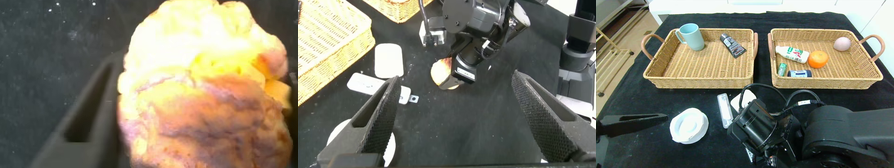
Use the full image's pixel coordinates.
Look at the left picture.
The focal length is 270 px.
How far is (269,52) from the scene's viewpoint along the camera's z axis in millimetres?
88

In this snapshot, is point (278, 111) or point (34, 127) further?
point (34, 127)

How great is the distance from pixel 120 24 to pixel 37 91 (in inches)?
2.34

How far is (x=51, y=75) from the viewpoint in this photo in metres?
0.141

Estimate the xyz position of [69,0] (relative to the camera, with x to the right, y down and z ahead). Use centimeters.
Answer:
(-3.6, -3.8, 12.4)

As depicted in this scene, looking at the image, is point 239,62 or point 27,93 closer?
point 239,62

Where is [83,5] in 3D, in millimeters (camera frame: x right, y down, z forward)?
(-30, -36, 124)

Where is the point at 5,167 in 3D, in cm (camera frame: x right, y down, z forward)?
(-8.6, 5.0, 17.3)

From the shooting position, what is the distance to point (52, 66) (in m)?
0.139

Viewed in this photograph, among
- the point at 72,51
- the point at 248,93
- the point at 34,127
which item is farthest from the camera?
the point at 34,127

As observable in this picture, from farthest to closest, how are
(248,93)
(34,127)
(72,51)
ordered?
(34,127)
(72,51)
(248,93)

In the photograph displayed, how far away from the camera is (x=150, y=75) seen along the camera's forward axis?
87mm

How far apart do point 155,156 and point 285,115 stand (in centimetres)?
4.9

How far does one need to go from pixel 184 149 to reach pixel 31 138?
11.2cm

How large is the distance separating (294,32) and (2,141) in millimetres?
168

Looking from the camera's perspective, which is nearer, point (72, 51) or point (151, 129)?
point (151, 129)

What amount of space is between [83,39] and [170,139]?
0.239 ft

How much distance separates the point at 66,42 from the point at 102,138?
6.8 centimetres

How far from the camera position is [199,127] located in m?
0.077

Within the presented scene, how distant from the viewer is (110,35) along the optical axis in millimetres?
127

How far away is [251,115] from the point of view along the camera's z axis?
0.078m

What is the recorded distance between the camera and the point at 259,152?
0.081 metres

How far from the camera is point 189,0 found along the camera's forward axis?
0.308 ft
